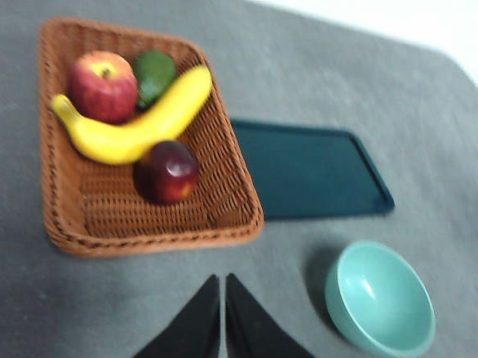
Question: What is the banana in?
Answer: The brown woven basket.

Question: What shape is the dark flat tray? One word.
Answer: Rectangular

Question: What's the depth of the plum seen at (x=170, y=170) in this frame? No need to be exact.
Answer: 14 inches

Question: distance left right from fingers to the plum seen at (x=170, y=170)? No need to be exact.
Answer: 2 inches left

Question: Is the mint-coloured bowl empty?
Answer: Yes, it's empty.

